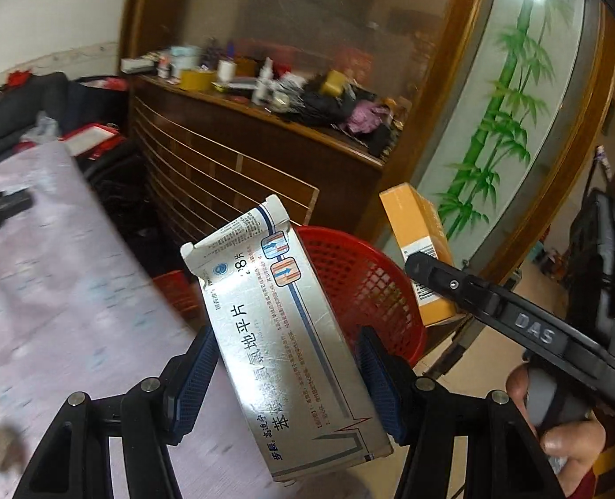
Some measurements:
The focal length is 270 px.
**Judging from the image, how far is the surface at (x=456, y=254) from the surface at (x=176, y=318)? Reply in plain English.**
Looks like 58.8cm.

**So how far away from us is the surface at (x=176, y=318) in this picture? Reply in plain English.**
The depth is 23.9cm.

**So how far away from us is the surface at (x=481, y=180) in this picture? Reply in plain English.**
Depth: 47.2cm.

